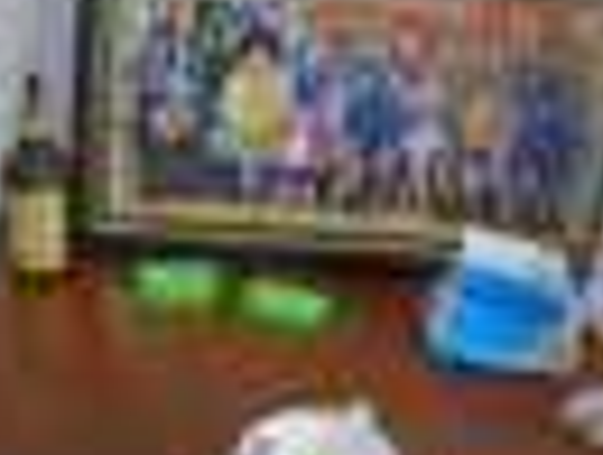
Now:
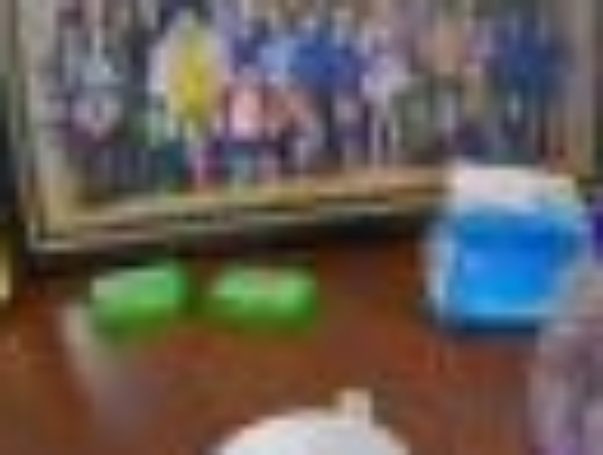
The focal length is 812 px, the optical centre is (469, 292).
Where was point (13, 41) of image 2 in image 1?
[106, 43]
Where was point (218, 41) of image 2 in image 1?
[286, 80]
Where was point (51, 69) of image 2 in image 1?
[134, 74]
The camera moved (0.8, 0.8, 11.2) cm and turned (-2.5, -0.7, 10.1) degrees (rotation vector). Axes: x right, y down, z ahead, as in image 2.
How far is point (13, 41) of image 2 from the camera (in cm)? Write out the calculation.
In image 1: (106, 43)
Lens distortion: too large to triangulate
Depth by eye ≈ 61.2 cm
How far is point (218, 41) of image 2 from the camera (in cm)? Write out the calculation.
In image 1: (286, 80)
Lens distortion: too large to triangulate
Depth by eye ≈ 67.1 cm
